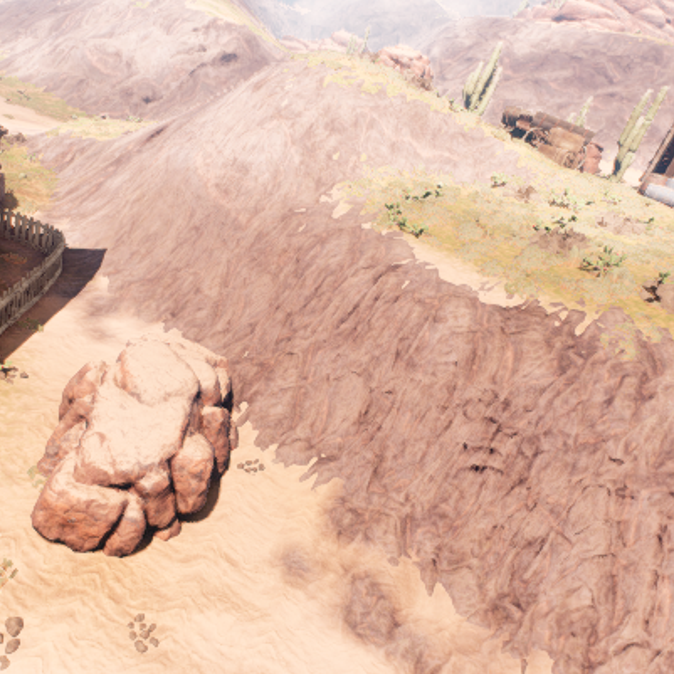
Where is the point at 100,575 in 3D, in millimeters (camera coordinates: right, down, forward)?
(-3595, 3600, 7784)

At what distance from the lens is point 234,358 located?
44.5ft

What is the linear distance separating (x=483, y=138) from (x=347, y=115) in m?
5.29

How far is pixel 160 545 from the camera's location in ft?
28.4

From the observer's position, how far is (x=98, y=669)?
21.8 ft

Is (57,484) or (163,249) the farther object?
(163,249)

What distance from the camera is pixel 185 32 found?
1630 inches

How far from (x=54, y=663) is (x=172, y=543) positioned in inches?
99.1

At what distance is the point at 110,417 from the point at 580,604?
8.45 metres

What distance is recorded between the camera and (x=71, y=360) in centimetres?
1222

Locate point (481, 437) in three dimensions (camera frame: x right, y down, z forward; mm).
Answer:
(2759, 1971, 10719)

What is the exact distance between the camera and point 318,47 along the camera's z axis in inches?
2369

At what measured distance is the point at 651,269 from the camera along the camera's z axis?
1407 centimetres

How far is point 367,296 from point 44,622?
8840 millimetres

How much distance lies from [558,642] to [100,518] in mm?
7663

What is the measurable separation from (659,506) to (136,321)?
12608 mm

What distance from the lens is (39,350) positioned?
476 inches

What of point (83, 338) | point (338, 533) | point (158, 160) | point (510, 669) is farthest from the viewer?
point (158, 160)

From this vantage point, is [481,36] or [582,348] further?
[481,36]

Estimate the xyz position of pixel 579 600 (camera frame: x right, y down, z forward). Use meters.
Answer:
(4.02, 4.45, 9.36)

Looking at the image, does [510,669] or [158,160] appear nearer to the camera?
[510,669]

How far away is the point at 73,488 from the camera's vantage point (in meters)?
7.65

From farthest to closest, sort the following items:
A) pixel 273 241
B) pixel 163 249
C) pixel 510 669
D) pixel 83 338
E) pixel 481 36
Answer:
1. pixel 481 36
2. pixel 163 249
3. pixel 273 241
4. pixel 83 338
5. pixel 510 669
